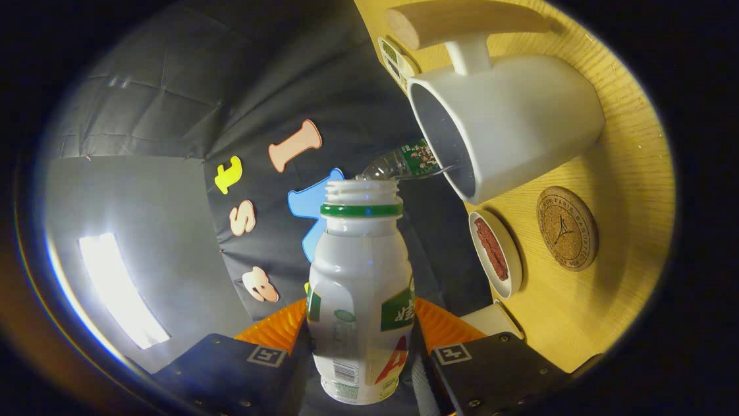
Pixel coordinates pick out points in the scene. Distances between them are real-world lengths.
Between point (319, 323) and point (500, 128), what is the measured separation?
0.14 metres

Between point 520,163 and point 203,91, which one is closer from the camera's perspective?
point 520,163

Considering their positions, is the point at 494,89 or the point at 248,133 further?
the point at 248,133

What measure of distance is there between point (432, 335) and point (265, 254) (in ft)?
3.56

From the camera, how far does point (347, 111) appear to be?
847 millimetres

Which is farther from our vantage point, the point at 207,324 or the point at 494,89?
the point at 207,324

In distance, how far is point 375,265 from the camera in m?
0.09

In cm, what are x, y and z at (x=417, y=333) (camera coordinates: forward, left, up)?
(9.0, -2.5, -7.3)

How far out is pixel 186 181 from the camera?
43.41 inches

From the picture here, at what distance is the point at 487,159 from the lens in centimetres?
8.6

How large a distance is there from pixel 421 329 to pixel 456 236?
27.30 inches

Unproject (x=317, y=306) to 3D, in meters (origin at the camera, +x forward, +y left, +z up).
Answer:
(0.089, 0.024, -0.053)

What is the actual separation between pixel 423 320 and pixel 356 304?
0.04 metres

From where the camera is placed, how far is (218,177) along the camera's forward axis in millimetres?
1096

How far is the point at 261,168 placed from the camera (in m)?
0.99

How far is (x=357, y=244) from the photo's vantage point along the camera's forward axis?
0.293 feet

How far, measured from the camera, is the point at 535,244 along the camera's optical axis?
20.8 cm
